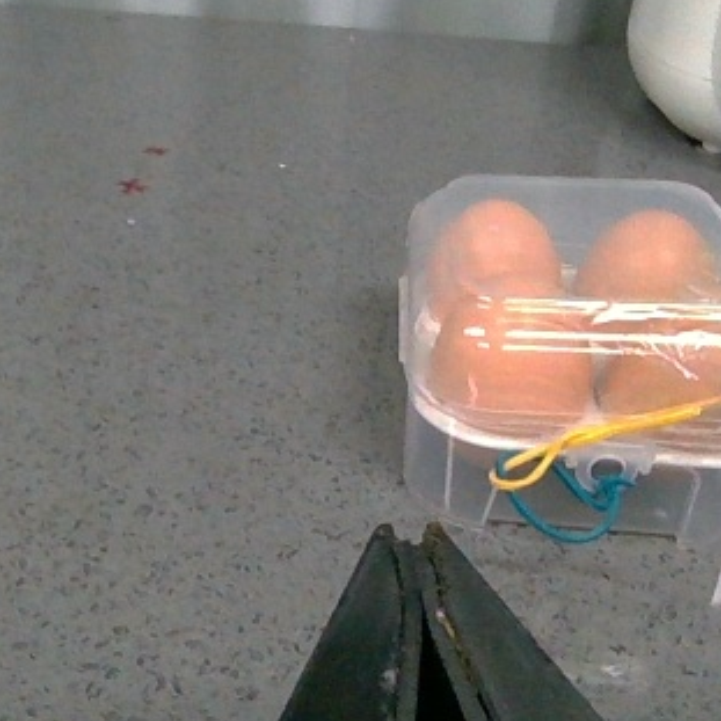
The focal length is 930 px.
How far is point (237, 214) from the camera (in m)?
0.41
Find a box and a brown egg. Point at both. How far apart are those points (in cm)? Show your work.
Box: at (599, 321), depth ≈ 23.3 cm
Brown egg: at (650, 256), depth ≈ 26.8 cm
Gap in the image plane ≈ 3.3 cm
Depth gap = 26.8 - 23.3 = 3.5 cm
Total distance = sqrt(gap in the image plane^2 + depth gap^2) = sqrt(3.3^2 + 3.5^2) = 4.8 cm
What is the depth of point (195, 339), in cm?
32.1
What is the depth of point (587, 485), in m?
0.23
